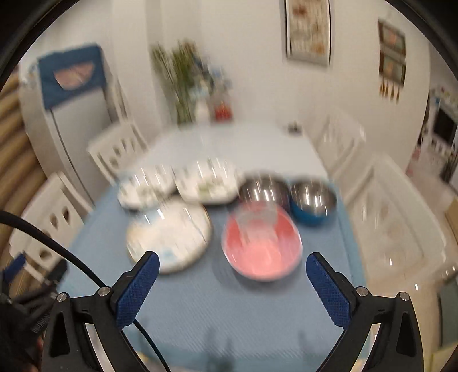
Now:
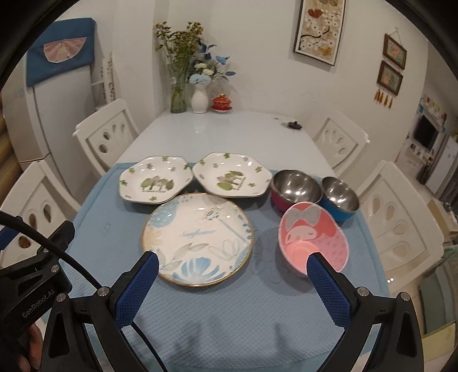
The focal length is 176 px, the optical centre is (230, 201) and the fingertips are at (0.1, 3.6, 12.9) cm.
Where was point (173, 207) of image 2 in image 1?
[152, 212]
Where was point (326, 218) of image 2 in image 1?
[283, 221]
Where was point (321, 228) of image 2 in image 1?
[279, 231]
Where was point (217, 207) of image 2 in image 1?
[188, 211]
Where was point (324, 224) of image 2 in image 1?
[281, 227]
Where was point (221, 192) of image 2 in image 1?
[197, 198]
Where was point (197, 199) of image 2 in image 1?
[173, 204]
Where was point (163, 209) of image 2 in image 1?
[144, 215]
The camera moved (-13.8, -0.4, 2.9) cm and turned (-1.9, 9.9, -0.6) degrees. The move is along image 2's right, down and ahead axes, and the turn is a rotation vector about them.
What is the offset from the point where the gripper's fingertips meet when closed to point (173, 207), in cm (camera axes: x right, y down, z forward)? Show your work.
Same point in image 1: (152, 212)
Lens distortion: too large to triangulate
Depth: about 33.9 cm
Right of the camera: about -11.5 cm
Down from the camera: about 1.0 cm
From the fingertips = (right, down, depth) - fingertips = (-11.5, 1.0, 33.9) - (0.1, 3.6, 12.9) = (-11.6, -2.6, 21.0) cm
Between the fingers? no
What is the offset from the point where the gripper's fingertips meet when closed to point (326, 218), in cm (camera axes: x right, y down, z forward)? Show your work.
Same point in image 1: (283, 221)
Lens distortion: too large to triangulate
Depth: about 29.1 cm
Right of the camera: about 17.8 cm
Down from the camera: about 3.1 cm
From the fingertips = (right, down, depth) - fingertips = (17.8, 3.1, 29.1) - (0.1, 3.6, 12.9) = (17.7, -0.5, 16.2) cm
Between the fingers? no
